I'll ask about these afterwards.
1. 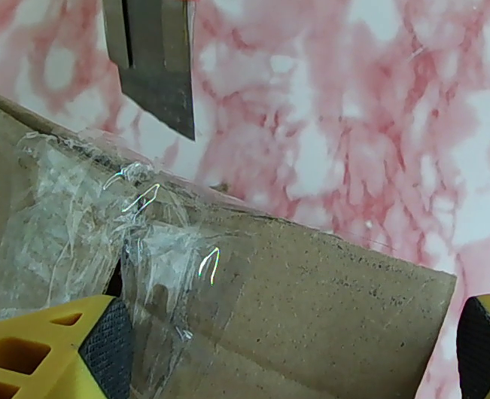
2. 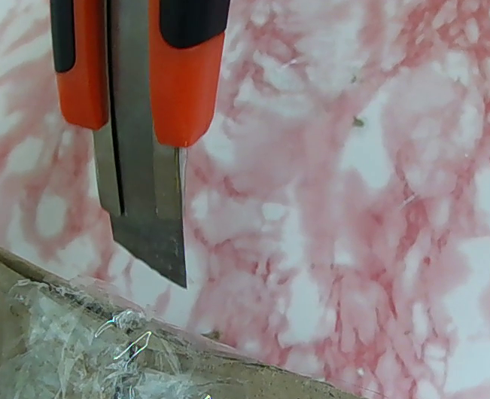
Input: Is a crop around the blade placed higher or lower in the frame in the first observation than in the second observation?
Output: higher
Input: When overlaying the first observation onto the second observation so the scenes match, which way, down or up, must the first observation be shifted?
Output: down
